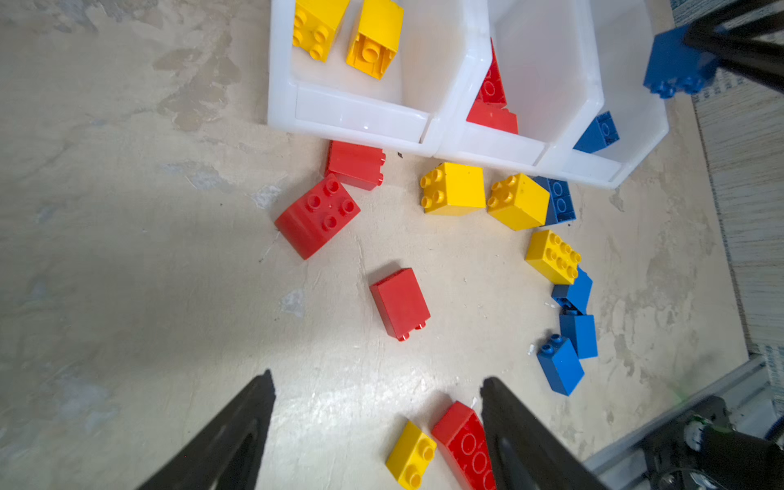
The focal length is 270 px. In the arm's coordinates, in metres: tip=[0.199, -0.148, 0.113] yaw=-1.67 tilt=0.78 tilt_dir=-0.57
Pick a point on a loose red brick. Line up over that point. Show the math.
Loose red brick: at (400, 304)
Where the gripper would land: (320, 350)
Gap right in the image ≈ 0.052 m
Gap up in the image ≈ 0.027 m
Image right, in the arm's axes = (cos(yaw), sin(yaw)) = (cos(-1.67), sin(-1.67)) = (-0.099, -0.995)
Image up, in the arm's axes = (-sin(yaw), cos(yaw)) = (0.995, -0.099)
Move = gap right · image right + gap up · image up = 0.052 · (-0.099, -0.995) + 0.027 · (0.995, -0.099) = (0.022, -0.054) m
Goal = tip + move = (0.199, -0.148) + (0.022, -0.054) = (0.221, -0.202) m
Length of the move = √(0.022² + (-0.054)²) = 0.058 m
Lined up already (within 0.02 m)? 0.058 ≥ 0.02, so no
